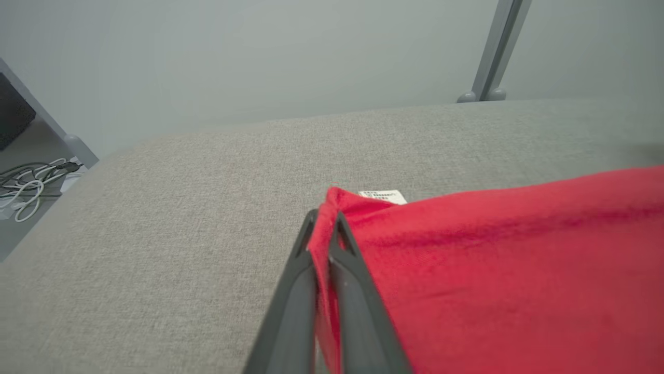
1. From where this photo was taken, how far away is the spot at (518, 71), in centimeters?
53.7
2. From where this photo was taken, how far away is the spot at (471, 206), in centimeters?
16.3
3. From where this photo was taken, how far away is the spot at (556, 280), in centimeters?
13.2
